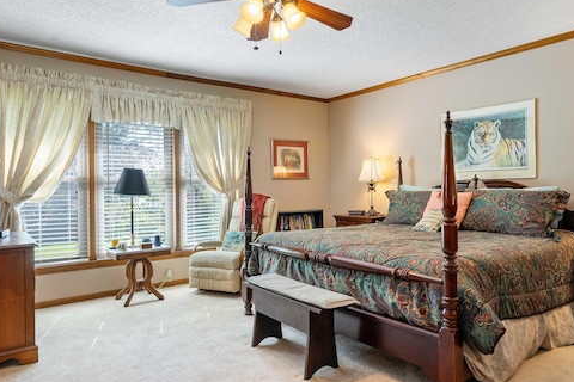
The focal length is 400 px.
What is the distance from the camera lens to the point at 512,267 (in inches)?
95.9

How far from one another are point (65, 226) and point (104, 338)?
1631 millimetres

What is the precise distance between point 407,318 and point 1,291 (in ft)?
8.56

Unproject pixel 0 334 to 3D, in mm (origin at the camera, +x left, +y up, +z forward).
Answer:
(1871, -945, 2772)

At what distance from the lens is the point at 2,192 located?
3.93 meters

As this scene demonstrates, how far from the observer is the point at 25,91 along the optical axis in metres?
4.04

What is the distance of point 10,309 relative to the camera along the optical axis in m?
2.80

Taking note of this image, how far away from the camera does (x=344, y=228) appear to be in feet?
13.0

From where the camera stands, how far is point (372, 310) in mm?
2518

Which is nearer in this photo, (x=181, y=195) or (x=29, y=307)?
(x=29, y=307)

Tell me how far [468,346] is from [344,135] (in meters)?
4.34

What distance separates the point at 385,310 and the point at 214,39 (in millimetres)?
2855

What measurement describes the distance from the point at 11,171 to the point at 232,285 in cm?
238

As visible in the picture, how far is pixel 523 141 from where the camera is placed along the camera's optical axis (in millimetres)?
3940

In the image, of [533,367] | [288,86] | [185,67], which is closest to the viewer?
[533,367]

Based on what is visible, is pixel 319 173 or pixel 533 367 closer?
pixel 533 367

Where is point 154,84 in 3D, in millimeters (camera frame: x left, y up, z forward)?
(1552, 1267, 4877)

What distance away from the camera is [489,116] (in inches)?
166

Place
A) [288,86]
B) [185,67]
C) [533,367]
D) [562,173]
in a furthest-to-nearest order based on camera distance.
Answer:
[288,86], [185,67], [562,173], [533,367]

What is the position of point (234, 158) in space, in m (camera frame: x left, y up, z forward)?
(0.67, 0.43, 5.36)

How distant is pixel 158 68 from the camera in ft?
15.8

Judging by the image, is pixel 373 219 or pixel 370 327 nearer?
pixel 370 327

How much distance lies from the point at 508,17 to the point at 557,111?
1106 mm
